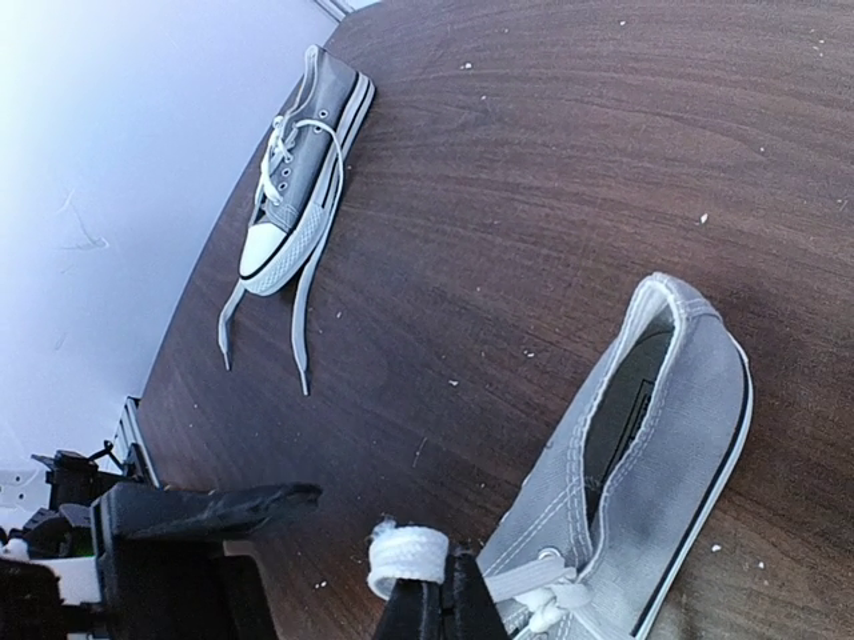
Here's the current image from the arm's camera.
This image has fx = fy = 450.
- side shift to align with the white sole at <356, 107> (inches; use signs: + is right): -3.1
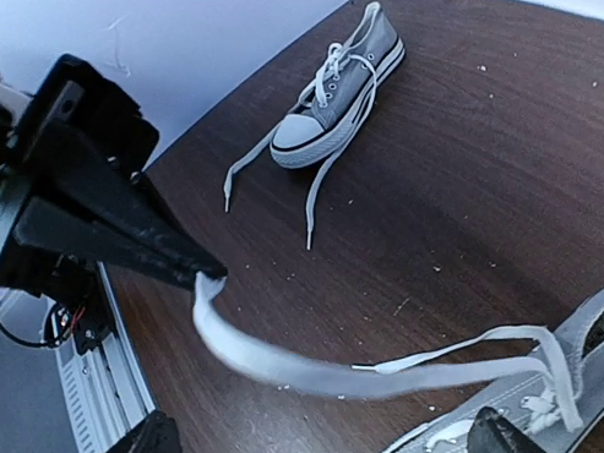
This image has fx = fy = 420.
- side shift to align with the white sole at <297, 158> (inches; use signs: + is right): -0.9
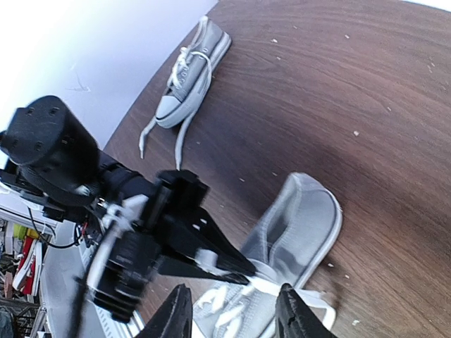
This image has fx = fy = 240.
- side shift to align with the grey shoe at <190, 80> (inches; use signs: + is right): -3.0
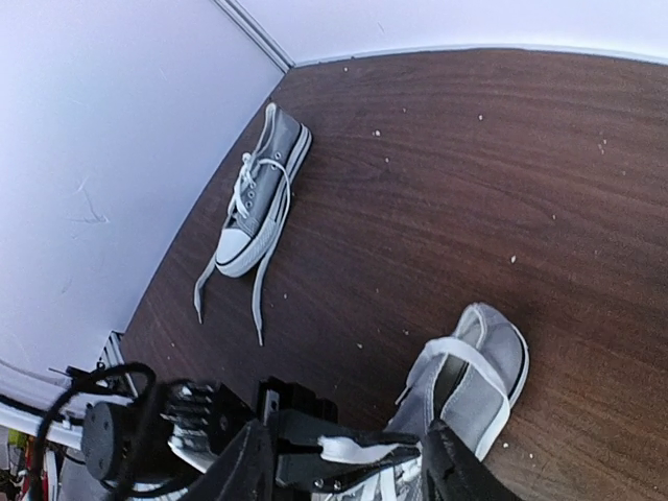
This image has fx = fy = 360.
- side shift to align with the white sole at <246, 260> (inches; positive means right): -4.7
